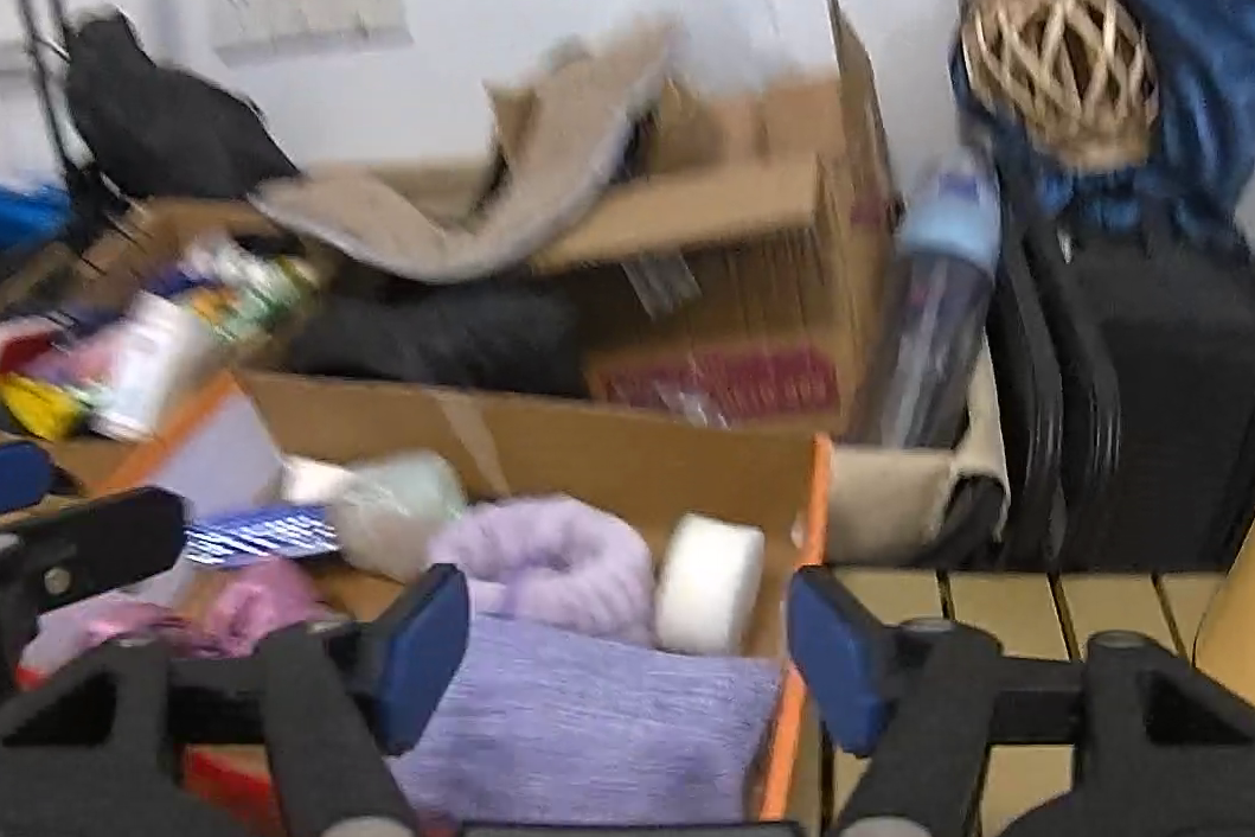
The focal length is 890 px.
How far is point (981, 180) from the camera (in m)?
0.538
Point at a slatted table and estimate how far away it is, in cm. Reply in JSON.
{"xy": [1044, 594], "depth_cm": 39.3}
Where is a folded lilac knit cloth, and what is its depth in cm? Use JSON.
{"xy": [594, 730], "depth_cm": 29.7}
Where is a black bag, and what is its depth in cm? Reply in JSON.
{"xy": [1163, 398], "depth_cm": 54.3}
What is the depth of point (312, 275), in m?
0.604
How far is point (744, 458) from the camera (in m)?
0.408
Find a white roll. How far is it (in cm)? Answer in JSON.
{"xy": [709, 582], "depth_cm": 34.3}
